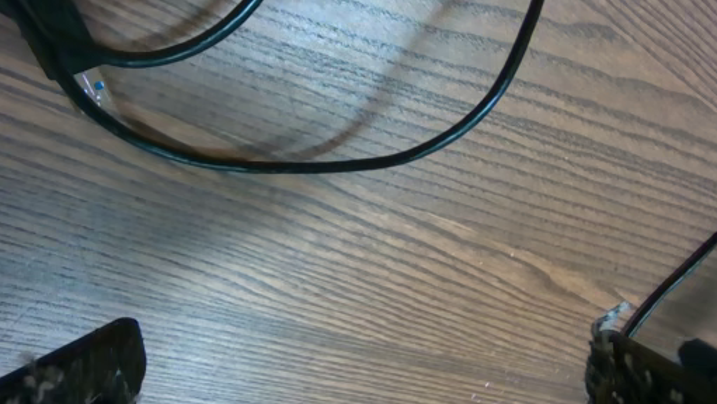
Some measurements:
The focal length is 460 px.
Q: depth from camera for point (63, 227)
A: Around 17.2 cm.
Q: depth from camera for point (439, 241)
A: Around 22.8 cm.
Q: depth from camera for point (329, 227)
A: Around 20.6 cm.
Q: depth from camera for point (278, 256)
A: Around 20.3 cm.
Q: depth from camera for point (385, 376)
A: Around 24.8 cm.
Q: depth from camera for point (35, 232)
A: Around 16.9 cm.
